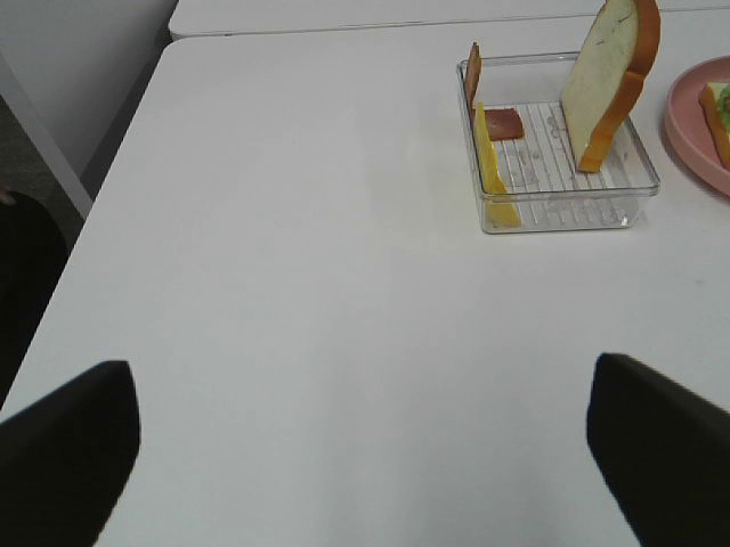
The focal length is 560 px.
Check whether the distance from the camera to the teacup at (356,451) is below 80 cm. No teacup in view, so I can't say.
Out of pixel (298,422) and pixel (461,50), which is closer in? Pixel (298,422) is closer to the camera.
